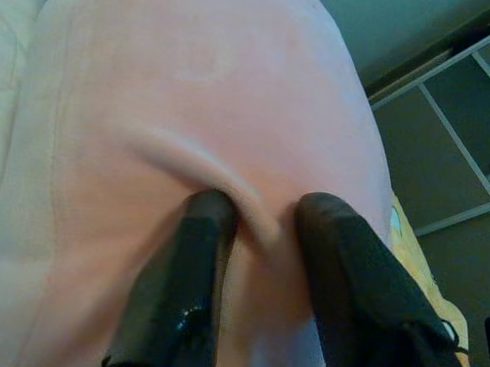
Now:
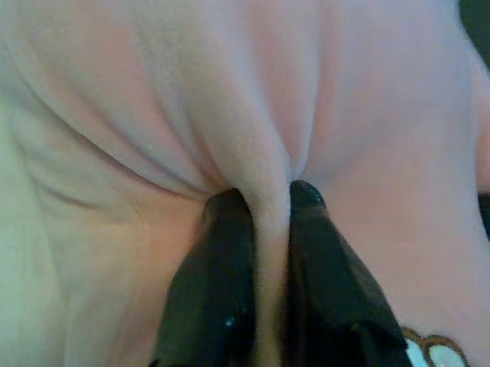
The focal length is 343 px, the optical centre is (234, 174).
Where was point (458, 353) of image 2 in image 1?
out of view
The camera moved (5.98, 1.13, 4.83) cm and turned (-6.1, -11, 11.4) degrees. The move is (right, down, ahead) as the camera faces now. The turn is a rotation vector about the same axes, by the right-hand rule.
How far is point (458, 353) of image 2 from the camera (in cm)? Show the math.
In image 1: out of view, so can't triangulate
Depth by eye: about 8.9 cm
